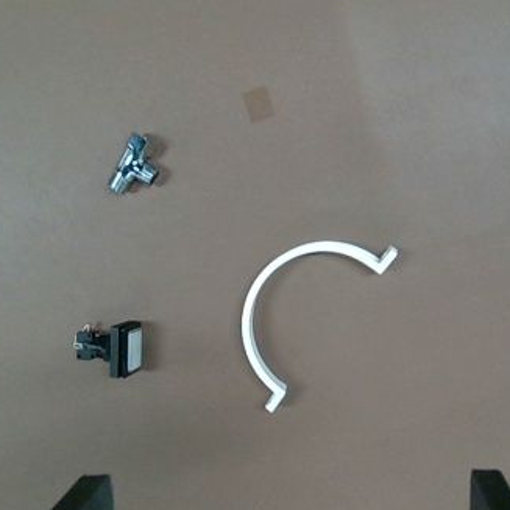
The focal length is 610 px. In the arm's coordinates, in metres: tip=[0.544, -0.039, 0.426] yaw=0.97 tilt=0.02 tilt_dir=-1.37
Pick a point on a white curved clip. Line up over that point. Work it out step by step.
White curved clip: at (336, 248)
Where the gripper would land: (328, 274)
Error right in the picture ~ 0.009 m
Error up in the picture ~ 0.026 m
Picture right, in the arm's axes = (cos(yaw), sin(yaw)) = (cos(0.97), sin(0.97)) = (0.565, 0.825)
Picture up, in the arm's axes = (-sin(yaw), cos(yaw)) = (-0.825, 0.565)
Move = error right * picture right + error up * picture up = 0.009 * (0.565, 0.825) + 0.026 * (-0.825, 0.565) = (-0.016, 0.022) m
Goal = tip + move = (0.544, -0.039) + (-0.016, 0.022) = (0.528, -0.017) m
Length of the move = sqrt((-0.016)**2 + 0.022**2) = 0.027 m
Lined up before moving (within 0.02 m)? 0.027 >= 0.02, so no
